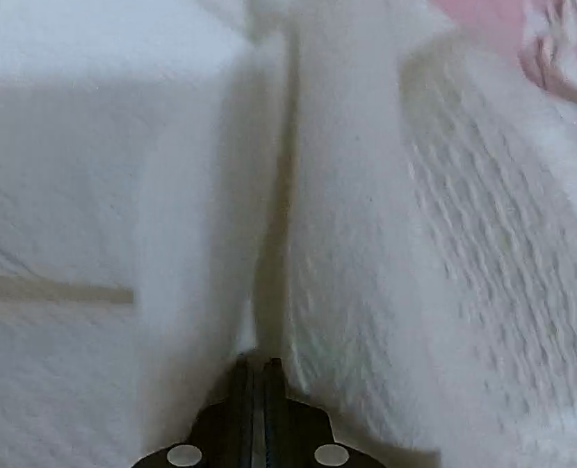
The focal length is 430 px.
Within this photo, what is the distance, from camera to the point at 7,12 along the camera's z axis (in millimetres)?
95

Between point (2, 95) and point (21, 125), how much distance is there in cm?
1.1

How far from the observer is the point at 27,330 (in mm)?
93

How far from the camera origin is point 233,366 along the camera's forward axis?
0.11 metres

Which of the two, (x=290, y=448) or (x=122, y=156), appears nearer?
(x=290, y=448)

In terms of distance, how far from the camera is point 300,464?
0.07m

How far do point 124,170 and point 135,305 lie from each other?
37 millimetres

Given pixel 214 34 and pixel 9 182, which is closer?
pixel 9 182

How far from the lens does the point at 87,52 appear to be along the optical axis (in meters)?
0.11

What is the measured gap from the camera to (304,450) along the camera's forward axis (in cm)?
7.9

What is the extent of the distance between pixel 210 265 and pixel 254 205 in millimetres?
21

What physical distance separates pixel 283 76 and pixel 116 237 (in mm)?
72

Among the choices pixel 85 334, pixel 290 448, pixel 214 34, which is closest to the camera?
pixel 290 448

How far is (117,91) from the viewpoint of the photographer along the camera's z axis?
0.365 feet

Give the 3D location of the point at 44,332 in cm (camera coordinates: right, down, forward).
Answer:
(-6.2, 2.4, 9.5)

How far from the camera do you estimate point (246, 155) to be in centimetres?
12.3

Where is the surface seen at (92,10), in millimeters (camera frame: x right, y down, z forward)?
(-58, -70, 109)

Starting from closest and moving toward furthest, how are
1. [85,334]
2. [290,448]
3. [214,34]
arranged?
1. [290,448]
2. [85,334]
3. [214,34]

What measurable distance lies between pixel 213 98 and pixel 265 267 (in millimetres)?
52

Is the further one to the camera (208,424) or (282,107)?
(282,107)

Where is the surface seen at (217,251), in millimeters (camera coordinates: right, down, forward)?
(-19, 5, 114)

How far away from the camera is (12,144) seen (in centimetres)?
9.5
